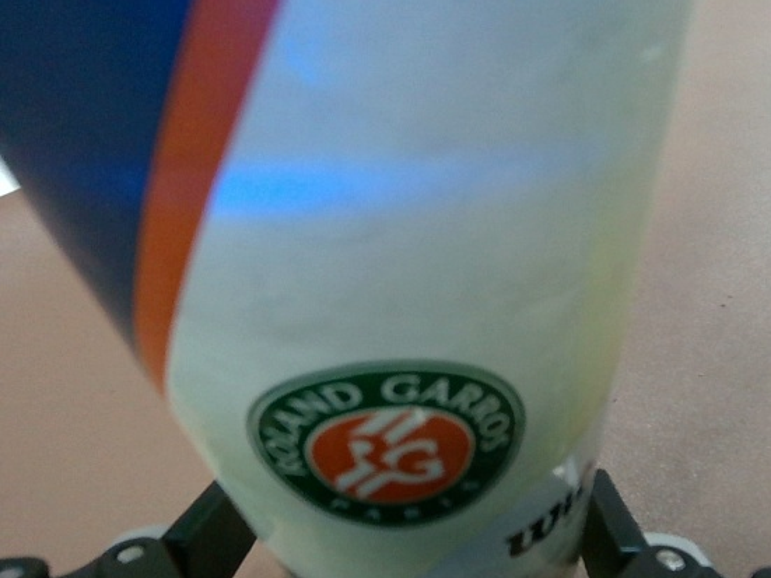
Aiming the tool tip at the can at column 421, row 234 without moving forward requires 0.7cm to the right and 7.8cm up.
